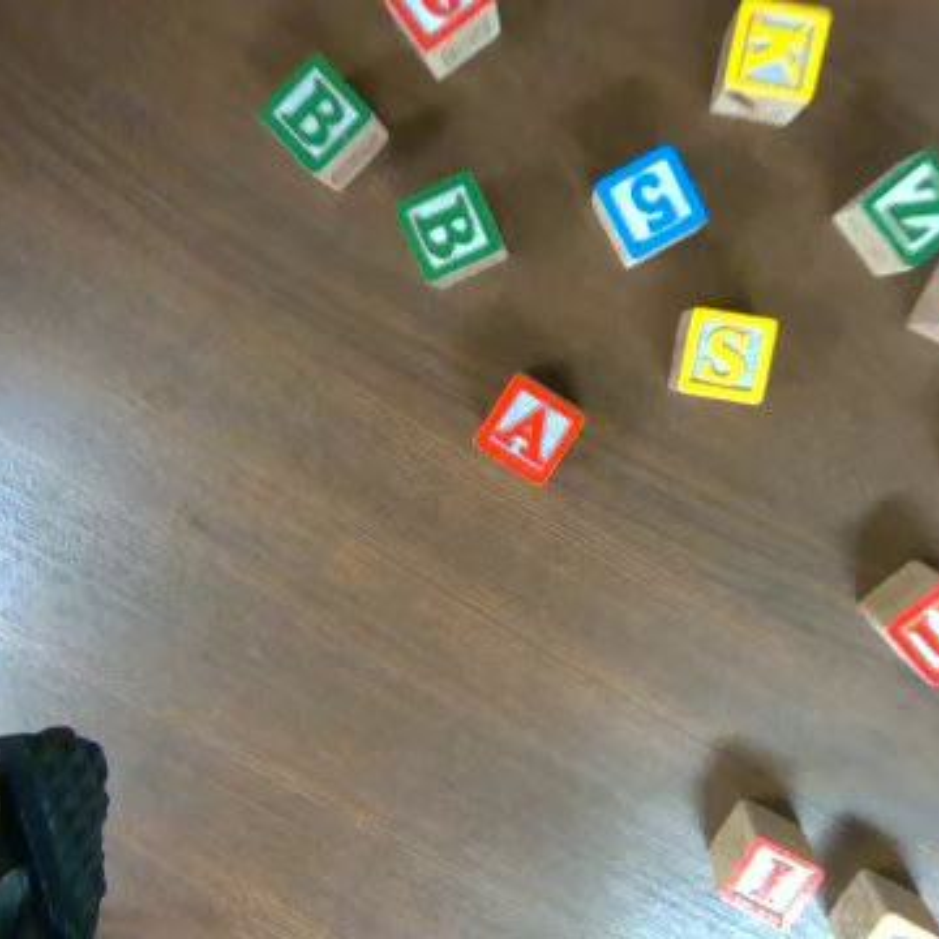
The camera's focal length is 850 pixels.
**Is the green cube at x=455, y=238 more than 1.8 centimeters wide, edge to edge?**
yes

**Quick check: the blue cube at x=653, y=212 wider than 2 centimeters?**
yes

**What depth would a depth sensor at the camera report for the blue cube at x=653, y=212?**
The photo places the blue cube at x=653, y=212 at a depth of 29.3 centimeters.

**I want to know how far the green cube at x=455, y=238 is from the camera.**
The green cube at x=455, y=238 sits 29.8 centimeters from the camera.

